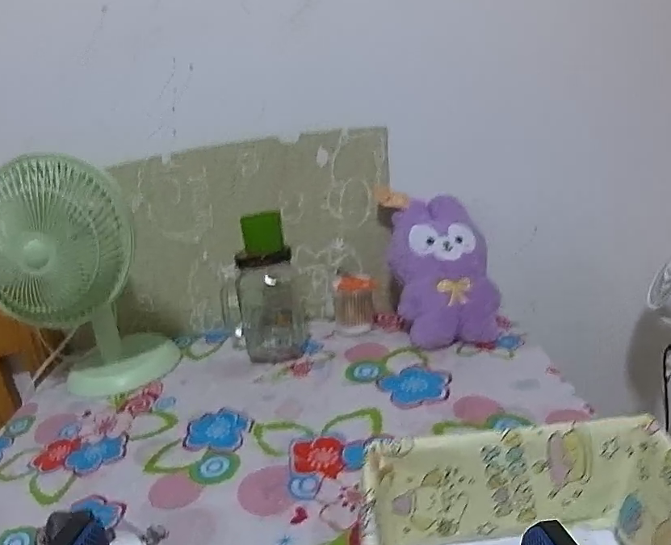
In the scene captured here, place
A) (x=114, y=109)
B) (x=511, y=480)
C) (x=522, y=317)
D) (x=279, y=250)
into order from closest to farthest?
(x=511, y=480) → (x=279, y=250) → (x=114, y=109) → (x=522, y=317)

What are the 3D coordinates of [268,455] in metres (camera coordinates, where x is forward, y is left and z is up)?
(0.433, 0.062, -0.167)

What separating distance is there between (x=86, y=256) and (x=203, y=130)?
0.273 m

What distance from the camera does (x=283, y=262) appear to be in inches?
23.85

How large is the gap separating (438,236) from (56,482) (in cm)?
54.5

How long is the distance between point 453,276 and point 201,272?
0.371 meters

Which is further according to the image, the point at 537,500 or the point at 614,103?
the point at 614,103

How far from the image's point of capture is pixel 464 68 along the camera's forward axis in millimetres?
677

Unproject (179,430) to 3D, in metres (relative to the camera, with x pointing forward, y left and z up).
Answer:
(0.486, 0.165, -0.162)

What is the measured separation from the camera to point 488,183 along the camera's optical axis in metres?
0.722

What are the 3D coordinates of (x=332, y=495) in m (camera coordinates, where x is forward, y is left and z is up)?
(0.370, 0.002, -0.177)

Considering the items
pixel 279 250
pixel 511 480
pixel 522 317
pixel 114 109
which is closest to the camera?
pixel 511 480

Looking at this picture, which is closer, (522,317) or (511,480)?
(511,480)

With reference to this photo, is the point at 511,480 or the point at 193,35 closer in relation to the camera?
the point at 511,480

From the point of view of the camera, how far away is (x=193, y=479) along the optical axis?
1.325ft

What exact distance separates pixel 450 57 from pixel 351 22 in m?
0.147

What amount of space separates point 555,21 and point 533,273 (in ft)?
1.360

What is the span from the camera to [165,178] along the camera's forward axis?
0.702 metres

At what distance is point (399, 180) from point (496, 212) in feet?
0.517

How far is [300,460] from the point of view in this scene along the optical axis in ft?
1.378

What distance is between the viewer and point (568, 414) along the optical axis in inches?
17.70

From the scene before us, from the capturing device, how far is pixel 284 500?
0.370 metres

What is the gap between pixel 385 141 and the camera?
70.4 cm
